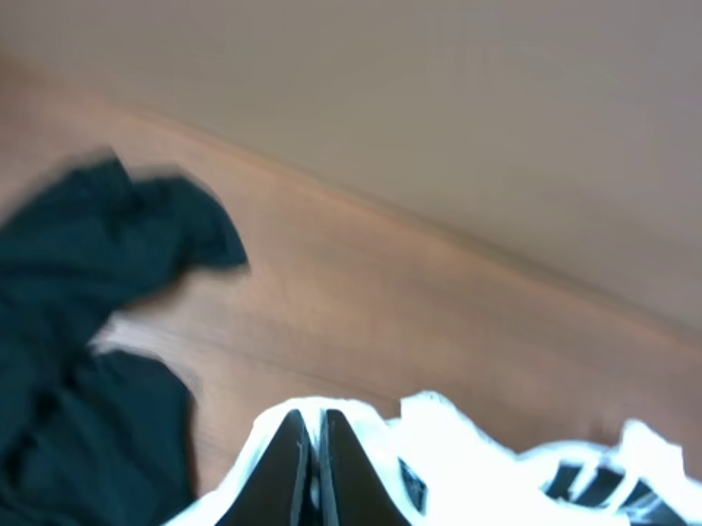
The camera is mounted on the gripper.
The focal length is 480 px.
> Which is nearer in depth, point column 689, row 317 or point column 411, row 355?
Point column 411, row 355.
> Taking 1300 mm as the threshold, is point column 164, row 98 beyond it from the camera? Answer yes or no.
No.
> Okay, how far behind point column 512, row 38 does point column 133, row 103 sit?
Approximately 179 mm.
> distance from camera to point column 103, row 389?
Approximately 385 mm.
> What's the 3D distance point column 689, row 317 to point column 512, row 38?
Approximately 449 mm.
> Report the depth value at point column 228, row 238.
Approximately 509 mm.
